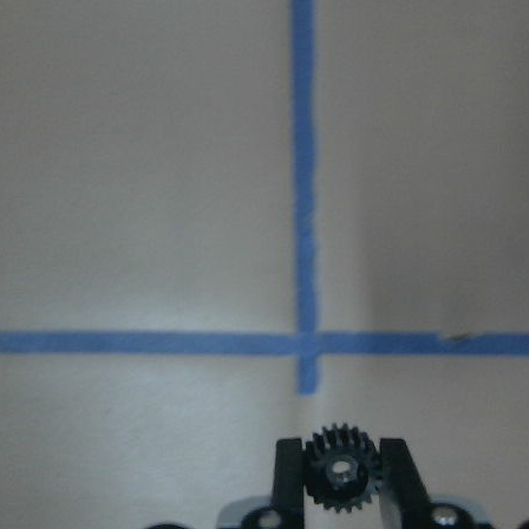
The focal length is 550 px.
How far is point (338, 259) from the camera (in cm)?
23.2
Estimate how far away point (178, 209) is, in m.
0.236
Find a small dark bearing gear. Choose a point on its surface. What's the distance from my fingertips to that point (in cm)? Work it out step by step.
Where the fingertips would meet: pixel (340, 474), depth ≈ 16.0 cm
Small dark bearing gear: pixel (343, 462), depth ≈ 15.3 cm
Forward = object depth - fingertip depth = 15.3 - 16.0 = -0.7 cm
Right of the fingertips ≈ 0.0 cm
Down from the fingertips ≈ -0.6 cm
Distance = √(forward² + right² + down²) = √((-0.7)² + 0.0² + (-0.6)²) = 0.9 cm
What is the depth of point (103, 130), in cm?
23.6
